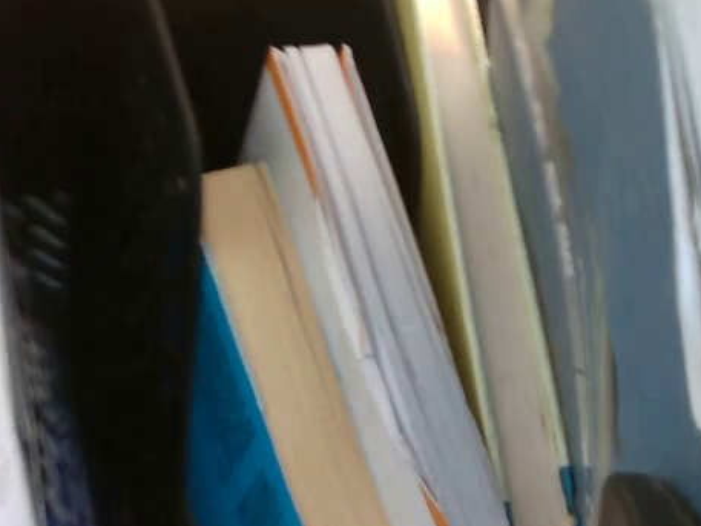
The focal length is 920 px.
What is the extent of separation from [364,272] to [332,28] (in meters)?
0.12

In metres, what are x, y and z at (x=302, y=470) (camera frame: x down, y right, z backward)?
(0.065, -0.015, -0.287)

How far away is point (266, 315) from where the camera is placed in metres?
0.30

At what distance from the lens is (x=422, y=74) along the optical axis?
0.33 metres

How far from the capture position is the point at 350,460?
29.0 centimetres

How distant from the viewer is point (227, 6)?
34.5 cm

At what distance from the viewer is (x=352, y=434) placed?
0.29 meters

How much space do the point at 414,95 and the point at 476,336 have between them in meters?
0.10

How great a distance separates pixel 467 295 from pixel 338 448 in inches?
2.61

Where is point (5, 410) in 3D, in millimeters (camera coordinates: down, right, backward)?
(40, -93, -249)

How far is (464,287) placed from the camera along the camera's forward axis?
306 millimetres

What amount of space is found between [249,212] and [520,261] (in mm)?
95

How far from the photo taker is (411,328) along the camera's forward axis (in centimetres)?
29.8

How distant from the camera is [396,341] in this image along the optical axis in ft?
0.97

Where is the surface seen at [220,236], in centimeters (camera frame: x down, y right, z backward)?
(-0.9, -4.4, -31.3)

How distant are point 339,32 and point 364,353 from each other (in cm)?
13.9

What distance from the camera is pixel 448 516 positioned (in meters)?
0.28
